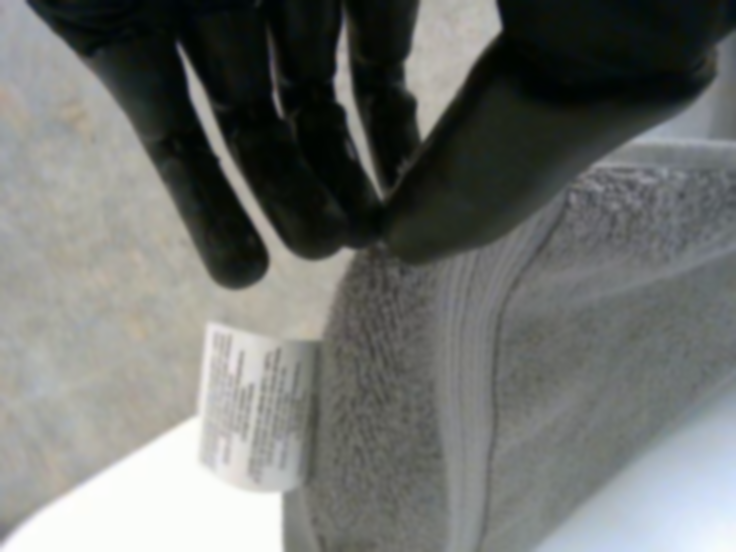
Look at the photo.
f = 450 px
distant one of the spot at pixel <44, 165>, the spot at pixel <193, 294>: the spot at pixel <193, 294>
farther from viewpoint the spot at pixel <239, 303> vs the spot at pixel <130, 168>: the spot at pixel <239, 303>
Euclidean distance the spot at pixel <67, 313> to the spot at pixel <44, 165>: 175 mm
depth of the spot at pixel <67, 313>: 541 mm
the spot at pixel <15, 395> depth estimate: 529 mm
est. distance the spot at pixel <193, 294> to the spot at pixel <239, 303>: 63 mm
